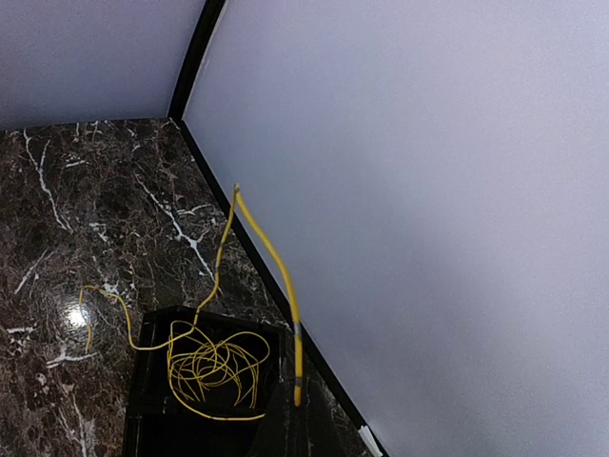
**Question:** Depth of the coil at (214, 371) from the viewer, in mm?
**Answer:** Roughly 398 mm.

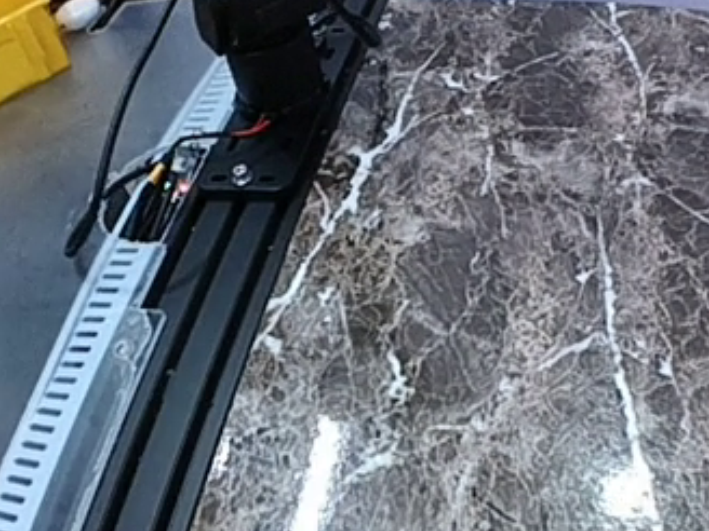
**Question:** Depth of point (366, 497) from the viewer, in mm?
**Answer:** Roughly 329 mm.

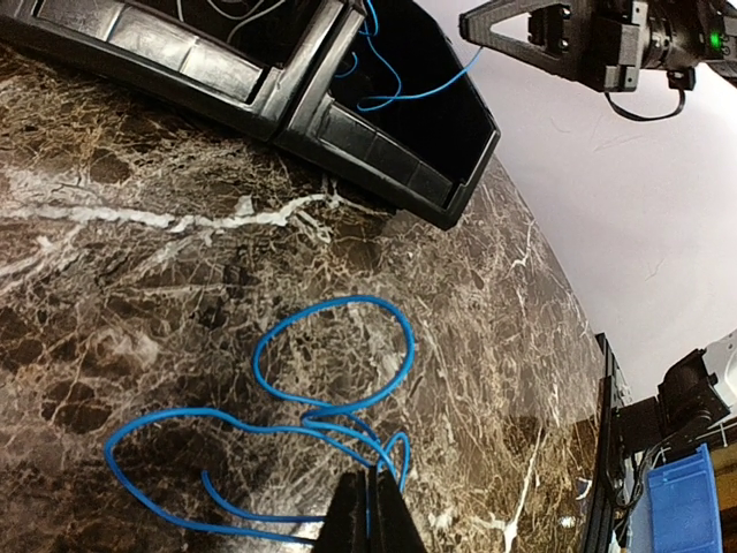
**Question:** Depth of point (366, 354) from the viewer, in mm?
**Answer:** Roughly 173 mm.

